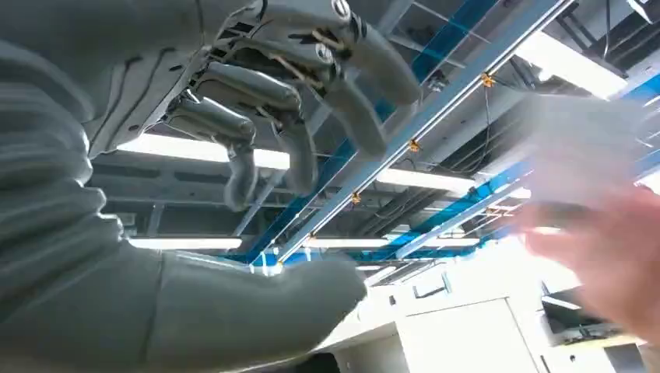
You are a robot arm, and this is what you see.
What's the camera depth reading for the point at (465, 353)?
17.2 inches
